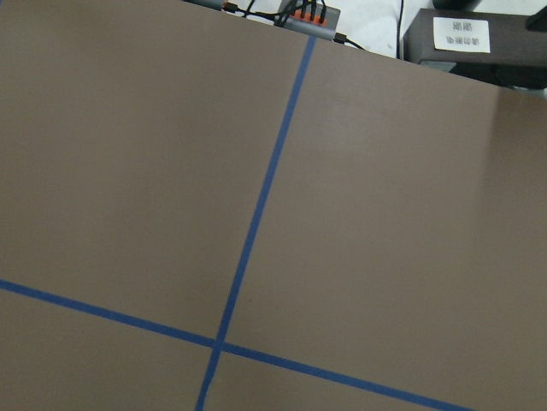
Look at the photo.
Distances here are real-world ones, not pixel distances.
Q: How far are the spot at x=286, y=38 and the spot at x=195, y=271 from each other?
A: 30.4 centimetres.
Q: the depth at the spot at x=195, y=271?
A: 45.5 centimetres.
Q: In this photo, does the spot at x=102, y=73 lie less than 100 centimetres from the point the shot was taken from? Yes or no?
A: Yes.
